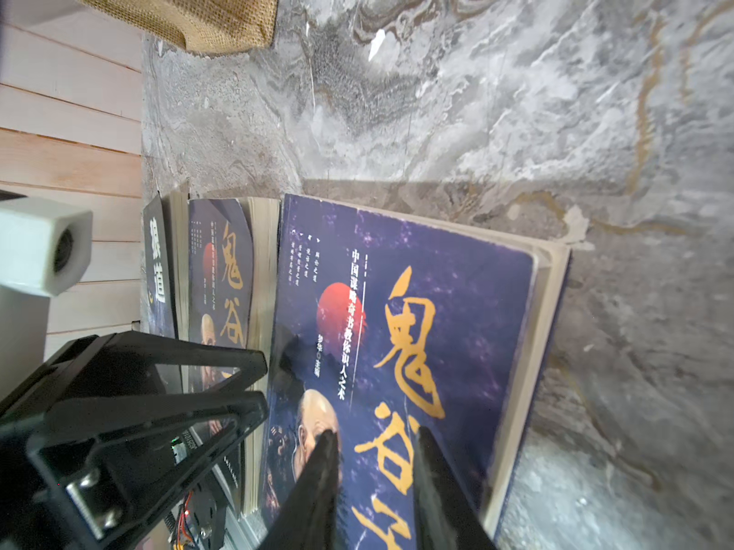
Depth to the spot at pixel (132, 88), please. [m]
0.49
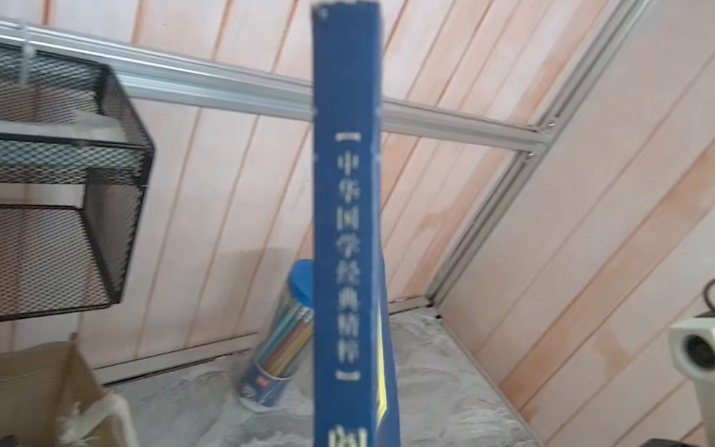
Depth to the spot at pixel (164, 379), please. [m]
0.60
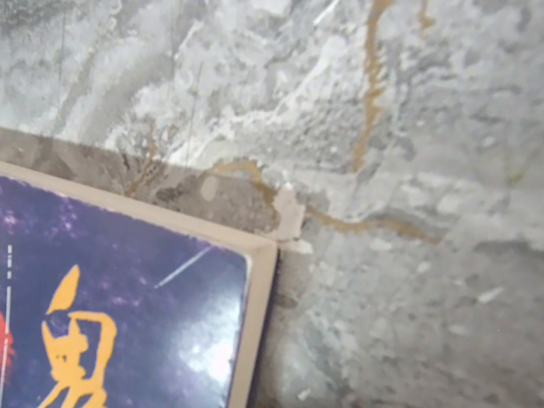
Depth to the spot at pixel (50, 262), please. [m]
0.10
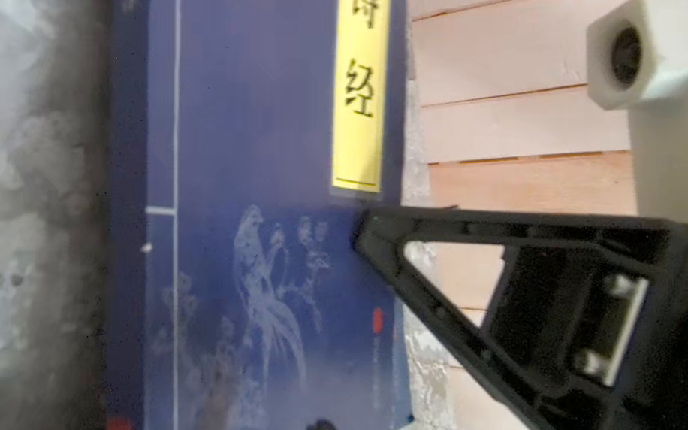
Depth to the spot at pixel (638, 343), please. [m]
0.16
